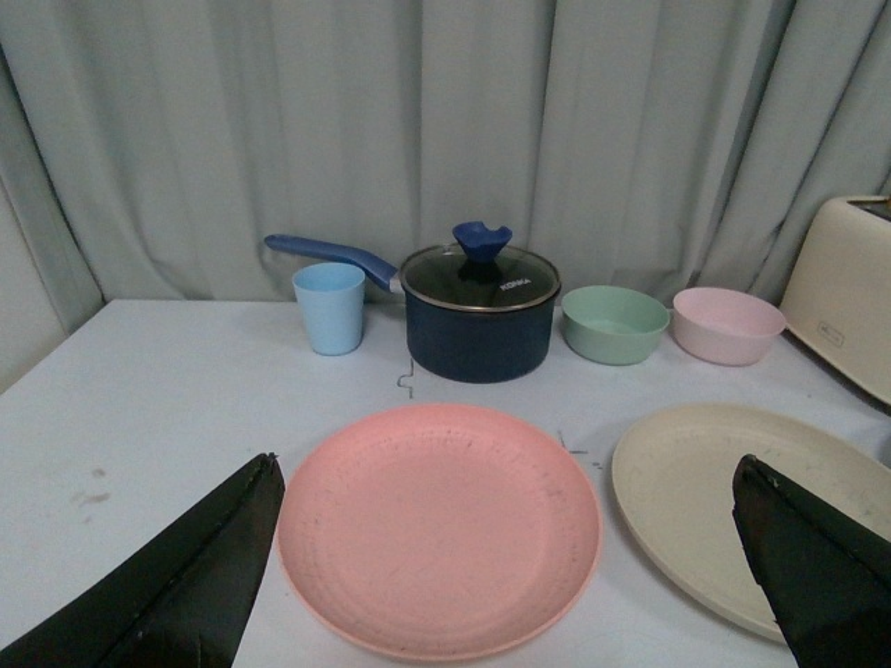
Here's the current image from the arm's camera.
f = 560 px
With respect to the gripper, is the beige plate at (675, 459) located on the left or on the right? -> My answer: right.
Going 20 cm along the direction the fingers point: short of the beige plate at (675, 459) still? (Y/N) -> Y
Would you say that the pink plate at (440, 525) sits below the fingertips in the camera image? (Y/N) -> Y.
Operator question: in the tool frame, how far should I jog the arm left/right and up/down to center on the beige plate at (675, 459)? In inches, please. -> You'd move 7.3 in to the right and 9.8 in down.
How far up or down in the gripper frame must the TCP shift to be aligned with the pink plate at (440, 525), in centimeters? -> For the arm to point straight at the pink plate at (440, 525), its up/down shift in the gripper's own frame is 25.5 cm down.
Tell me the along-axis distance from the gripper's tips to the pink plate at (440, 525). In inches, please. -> I'd say 8.4 in.
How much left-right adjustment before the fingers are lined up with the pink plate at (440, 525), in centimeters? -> Something like 1.2 cm to the left.
